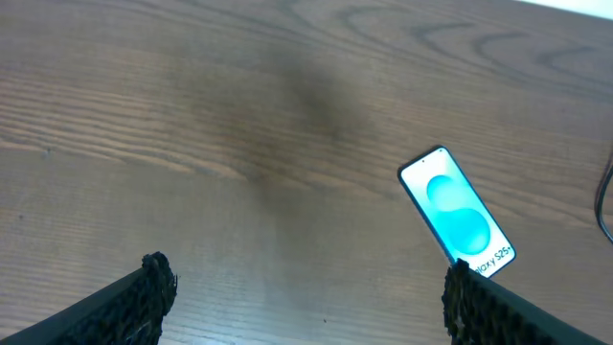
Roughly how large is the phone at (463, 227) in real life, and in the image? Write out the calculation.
Actual size ≈ 15.9 cm
Edges: (417, 158), (494, 272)
Apparent size = √((494 - 417)² + (272 - 158)²) = 138 px
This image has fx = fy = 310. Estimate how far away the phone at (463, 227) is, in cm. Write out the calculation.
Distance = focal length × actual size / apparent size = 310 × 15.9 / 138 = 35.7 cm
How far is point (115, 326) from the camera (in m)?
0.08
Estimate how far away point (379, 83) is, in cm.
41.5
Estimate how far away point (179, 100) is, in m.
0.37
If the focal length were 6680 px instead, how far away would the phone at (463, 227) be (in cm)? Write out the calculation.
Distance = focal length × actual size / apparent size = 6680 × 15.9 / 138 = 769.7 cm
